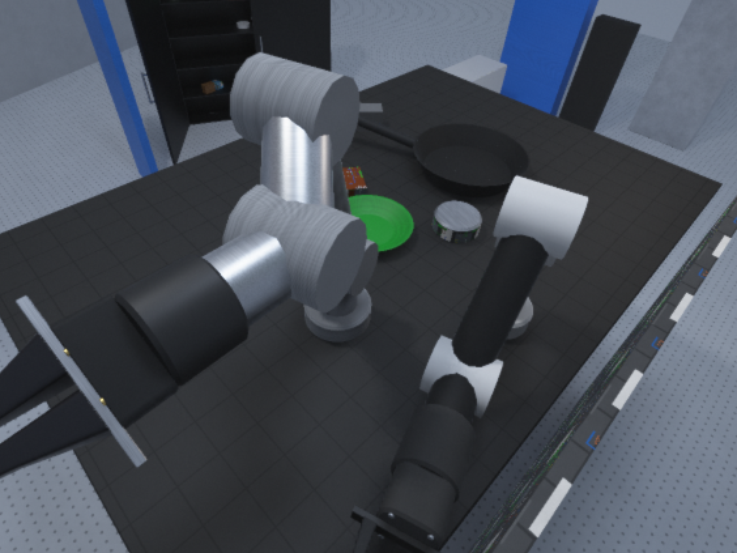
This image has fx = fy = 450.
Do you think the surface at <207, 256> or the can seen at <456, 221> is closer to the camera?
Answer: surface at <207, 256>
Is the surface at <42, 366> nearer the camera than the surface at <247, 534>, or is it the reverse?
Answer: surface at <42, 366>
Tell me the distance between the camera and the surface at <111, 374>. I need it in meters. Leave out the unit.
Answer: 0.253
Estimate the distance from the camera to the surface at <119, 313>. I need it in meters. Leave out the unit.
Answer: 0.265
